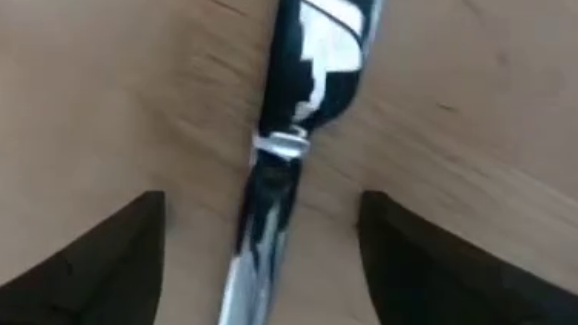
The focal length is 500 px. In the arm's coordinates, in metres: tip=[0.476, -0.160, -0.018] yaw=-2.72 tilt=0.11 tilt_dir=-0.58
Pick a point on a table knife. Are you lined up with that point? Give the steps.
Table knife: pixel (300, 153)
Going straight down, the gripper lands at: (264, 208)
Error right in the image ≈ 0.005 m
Error up in the image ≈ 0.019 m
Image right, in the arm's axes = (cos(yaw), sin(yaw)) = (cos(-2.72), sin(-2.72)) = (-0.912, -0.409)
Image up, in the arm's axes = (-sin(yaw), cos(yaw)) = (0.409, -0.912)
Move = error right × image right + error up × image up = 0.005 × (-0.912, -0.409) + 0.019 × (0.409, -0.912) = (0.003, -0.019) m
Goal = tip + move = (0.476, -0.160) + (0.003, -0.019) = (0.479, -0.179) m
Distance to move = √(0.003² + (-0.019)²) = 0.019 m
Lined up (within 0.02 m)? 0.019 < 0.02, so yes
